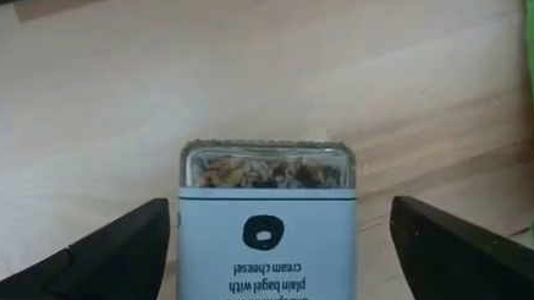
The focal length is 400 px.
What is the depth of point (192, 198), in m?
0.079
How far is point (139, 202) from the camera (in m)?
0.120
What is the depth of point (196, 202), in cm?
7.9
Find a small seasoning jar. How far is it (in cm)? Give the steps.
Position in the image: (267, 252)
Endpoints: (177, 251), (354, 251)
Apparent size = 354 - 177 = 177 px
True size ~ 3.7 cm
Depth = focal length * true size / apparent size = 400 * 3.7 / 177 = 8.4 cm
